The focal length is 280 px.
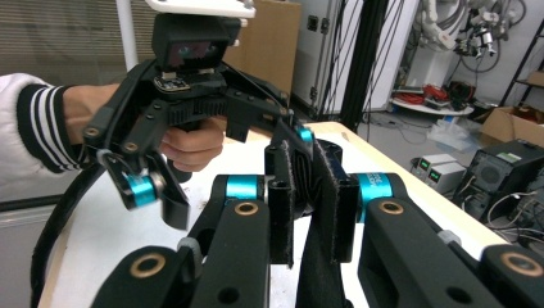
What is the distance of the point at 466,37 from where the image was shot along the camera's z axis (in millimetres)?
2499

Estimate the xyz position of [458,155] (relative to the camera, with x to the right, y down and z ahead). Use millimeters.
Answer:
(1421, 20, 2116)

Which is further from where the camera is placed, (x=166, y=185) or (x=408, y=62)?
(x=408, y=62)

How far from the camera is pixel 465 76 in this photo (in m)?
2.979

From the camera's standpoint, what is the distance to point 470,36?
8.100 feet

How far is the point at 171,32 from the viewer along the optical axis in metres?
0.165

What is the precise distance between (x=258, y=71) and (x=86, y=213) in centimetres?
172.1

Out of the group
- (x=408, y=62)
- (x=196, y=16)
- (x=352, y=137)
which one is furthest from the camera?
(x=408, y=62)

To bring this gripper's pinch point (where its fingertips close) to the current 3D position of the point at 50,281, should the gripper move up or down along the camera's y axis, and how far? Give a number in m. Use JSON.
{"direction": "down", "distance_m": 0.125}

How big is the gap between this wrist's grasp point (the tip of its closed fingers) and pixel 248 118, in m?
0.100

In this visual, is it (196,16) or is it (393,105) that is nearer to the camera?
(196,16)

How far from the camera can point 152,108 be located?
0.560ft

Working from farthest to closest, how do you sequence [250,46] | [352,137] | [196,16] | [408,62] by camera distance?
[408,62] > [250,46] > [352,137] > [196,16]

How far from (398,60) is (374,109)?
0.436 meters

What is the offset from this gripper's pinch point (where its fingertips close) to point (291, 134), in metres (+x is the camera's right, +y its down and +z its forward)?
(0.004, -0.020, 0.077)

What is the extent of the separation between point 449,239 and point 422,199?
46.4 cm

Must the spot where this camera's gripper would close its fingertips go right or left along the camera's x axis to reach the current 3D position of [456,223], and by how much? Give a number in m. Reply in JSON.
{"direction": "right", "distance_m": 0.271}

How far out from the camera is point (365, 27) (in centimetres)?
126.6

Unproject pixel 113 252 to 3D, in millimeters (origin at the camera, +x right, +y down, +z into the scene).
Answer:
(-183, 114, 320)

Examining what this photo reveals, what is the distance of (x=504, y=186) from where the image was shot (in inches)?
51.34

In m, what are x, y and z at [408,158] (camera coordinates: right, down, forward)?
(0.981, 0.038, 2.005)

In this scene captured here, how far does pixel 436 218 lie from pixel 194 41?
42.8 cm

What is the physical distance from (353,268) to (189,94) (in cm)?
27.3

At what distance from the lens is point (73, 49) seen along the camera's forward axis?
6.298ft

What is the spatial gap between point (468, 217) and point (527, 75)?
301.4 centimetres

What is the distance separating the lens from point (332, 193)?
3.18 inches

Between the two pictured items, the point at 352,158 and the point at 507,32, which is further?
the point at 507,32
